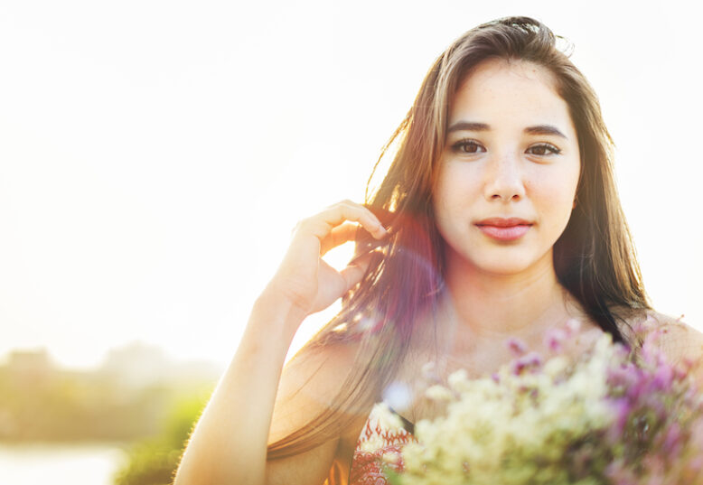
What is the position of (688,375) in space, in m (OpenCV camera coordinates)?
(0.65, 0.26, 1.26)

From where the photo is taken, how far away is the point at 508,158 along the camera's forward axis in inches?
84.6

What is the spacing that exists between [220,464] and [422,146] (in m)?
1.36

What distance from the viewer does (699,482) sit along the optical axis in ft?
3.69

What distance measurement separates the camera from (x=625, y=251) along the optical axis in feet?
9.30

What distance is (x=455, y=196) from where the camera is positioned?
7.66 feet

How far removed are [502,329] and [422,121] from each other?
887 mm

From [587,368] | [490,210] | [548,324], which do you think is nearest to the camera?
[587,368]

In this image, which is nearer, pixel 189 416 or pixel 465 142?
pixel 465 142

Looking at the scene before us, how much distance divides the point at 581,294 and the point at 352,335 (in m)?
0.96

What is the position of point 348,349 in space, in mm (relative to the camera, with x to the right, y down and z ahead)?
(-13, 437, 2656)

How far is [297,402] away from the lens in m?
2.49

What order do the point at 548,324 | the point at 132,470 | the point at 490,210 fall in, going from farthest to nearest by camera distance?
the point at 132,470
the point at 548,324
the point at 490,210

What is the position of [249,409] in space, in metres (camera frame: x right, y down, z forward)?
(-0.33, 0.55, 2.13)

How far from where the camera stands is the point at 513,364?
131 centimetres

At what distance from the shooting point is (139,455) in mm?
7105

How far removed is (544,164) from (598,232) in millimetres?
728

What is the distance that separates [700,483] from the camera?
1.12m

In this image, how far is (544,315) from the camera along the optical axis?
258 centimetres

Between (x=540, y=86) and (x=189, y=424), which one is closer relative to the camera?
(x=540, y=86)

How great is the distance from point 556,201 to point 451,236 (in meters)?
0.40

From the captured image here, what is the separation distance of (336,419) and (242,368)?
483 mm

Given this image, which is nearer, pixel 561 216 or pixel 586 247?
pixel 561 216
